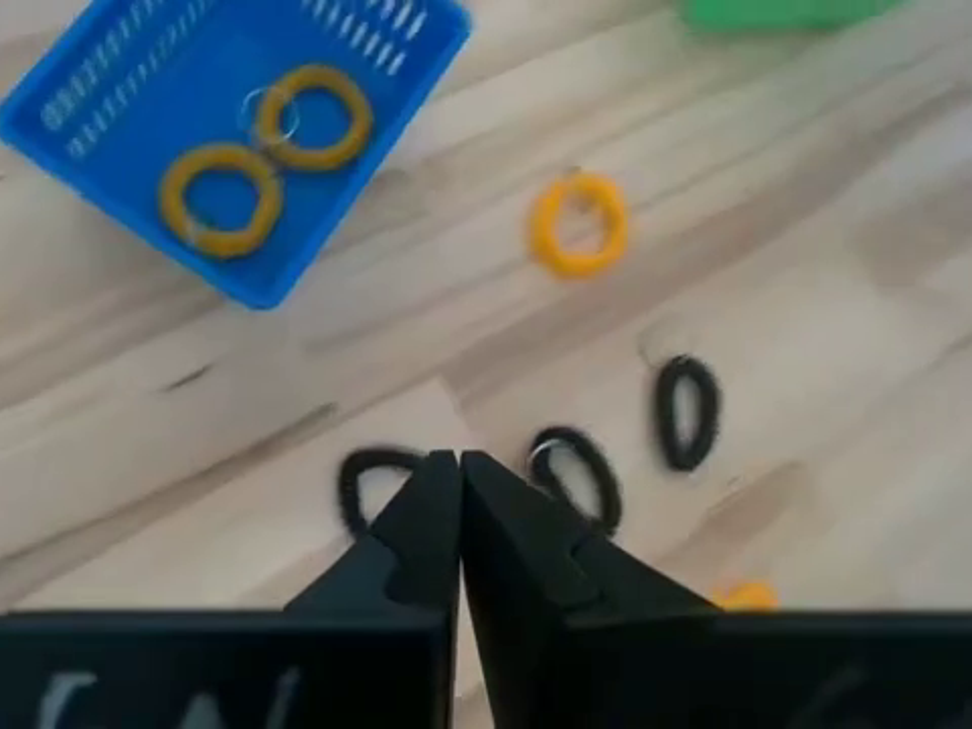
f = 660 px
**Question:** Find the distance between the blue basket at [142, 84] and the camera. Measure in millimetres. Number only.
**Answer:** 274

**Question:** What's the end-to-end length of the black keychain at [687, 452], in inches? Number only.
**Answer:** 2.3

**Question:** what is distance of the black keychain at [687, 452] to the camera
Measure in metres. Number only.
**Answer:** 0.338

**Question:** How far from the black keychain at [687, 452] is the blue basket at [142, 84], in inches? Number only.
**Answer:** 12.2

